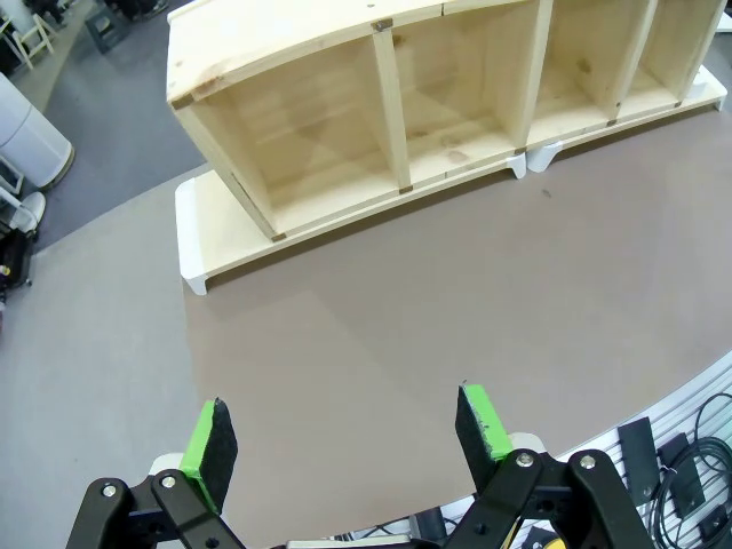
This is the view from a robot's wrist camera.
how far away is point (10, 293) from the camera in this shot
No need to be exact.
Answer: I'd estimate 1.82 metres.
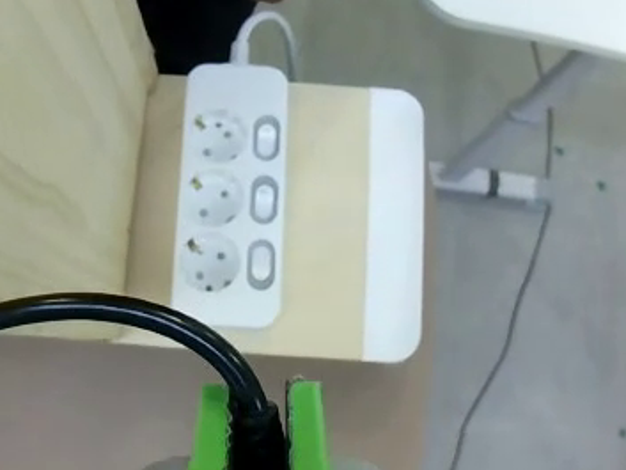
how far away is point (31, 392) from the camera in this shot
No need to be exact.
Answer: I'd estimate 0.45 metres.
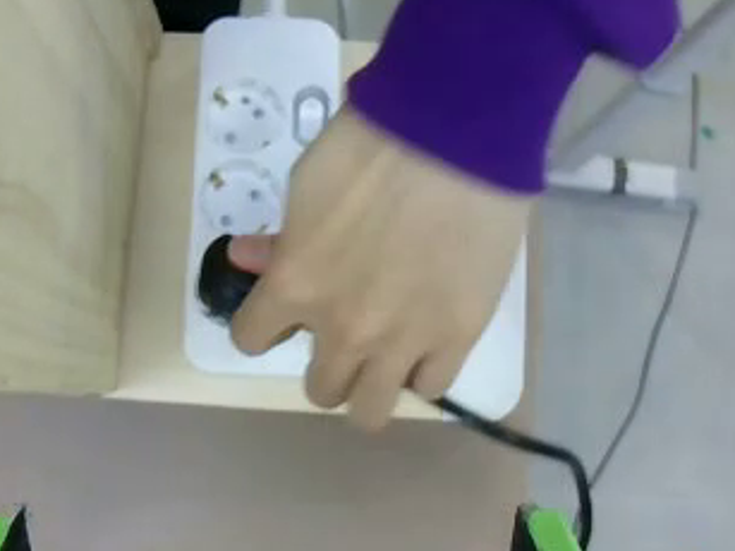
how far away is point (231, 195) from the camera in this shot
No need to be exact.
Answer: I'd estimate 0.40 metres.
